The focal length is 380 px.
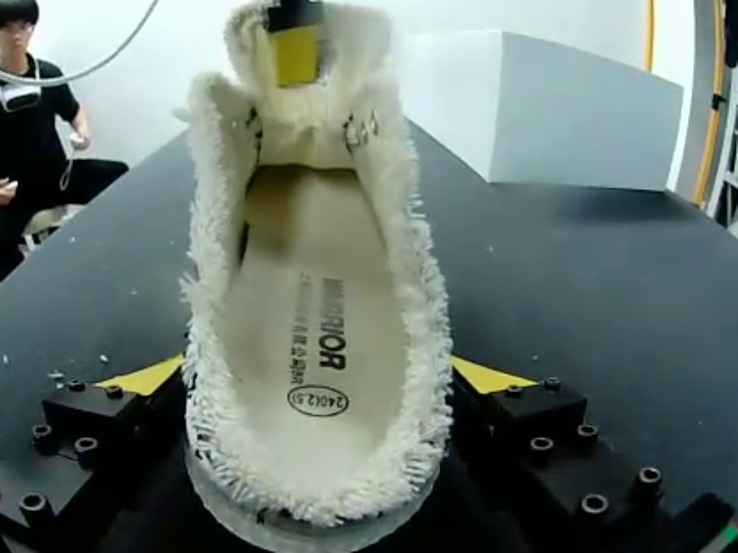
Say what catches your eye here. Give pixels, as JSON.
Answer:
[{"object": "printed insole", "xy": [313, 327]}]

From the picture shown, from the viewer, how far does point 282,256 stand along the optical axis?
0.14 meters

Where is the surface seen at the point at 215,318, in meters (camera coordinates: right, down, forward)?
(-0.039, 0.011, 0.090)

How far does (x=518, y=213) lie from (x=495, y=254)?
0.246 feet

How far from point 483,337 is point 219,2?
1.61 m

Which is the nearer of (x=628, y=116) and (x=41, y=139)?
(x=628, y=116)

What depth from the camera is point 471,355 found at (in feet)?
0.50

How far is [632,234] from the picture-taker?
0.26 meters

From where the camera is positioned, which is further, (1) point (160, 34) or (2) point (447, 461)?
(1) point (160, 34)

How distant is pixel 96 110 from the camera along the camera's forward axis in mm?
1276

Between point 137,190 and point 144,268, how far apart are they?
149mm

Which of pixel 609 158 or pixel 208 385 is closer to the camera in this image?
pixel 208 385

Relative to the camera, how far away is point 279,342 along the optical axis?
0.12 m

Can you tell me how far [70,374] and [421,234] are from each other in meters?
0.15

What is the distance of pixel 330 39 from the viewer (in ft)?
0.42

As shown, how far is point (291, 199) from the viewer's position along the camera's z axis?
0.16 m

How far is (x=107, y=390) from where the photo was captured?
72mm

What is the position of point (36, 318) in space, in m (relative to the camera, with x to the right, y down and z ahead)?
(-0.171, 0.029, 0.138)
